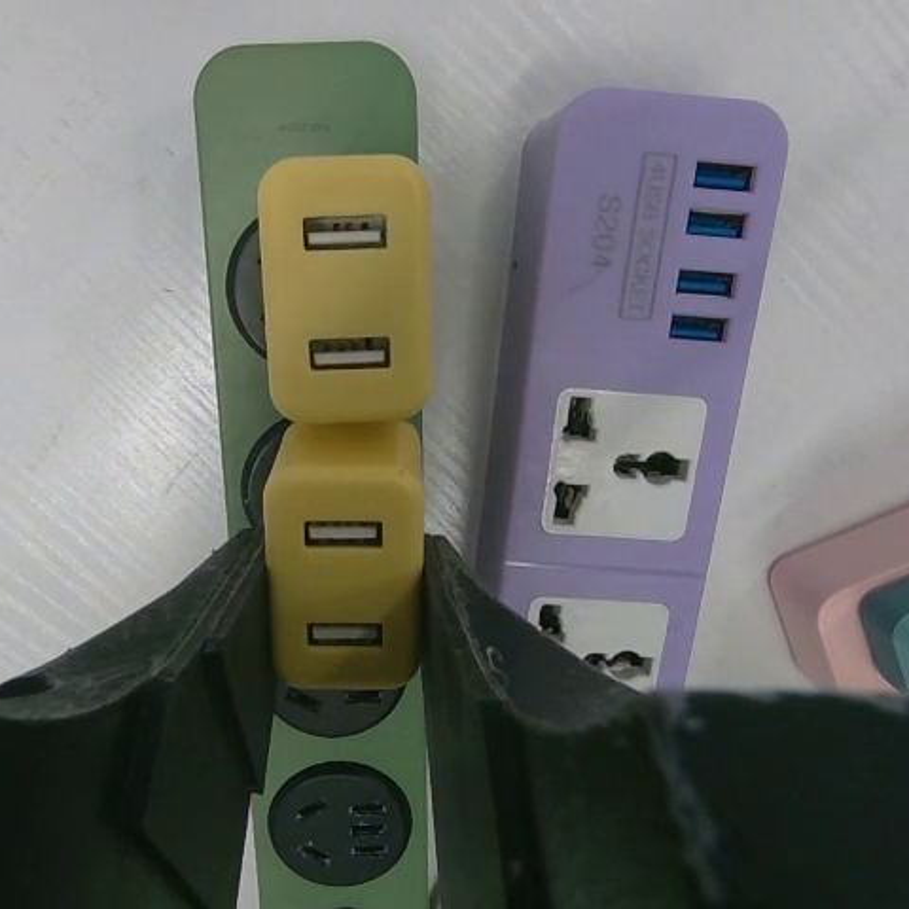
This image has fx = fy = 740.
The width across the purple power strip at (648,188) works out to 0.05 m.
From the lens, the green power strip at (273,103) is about 0.15 m away.
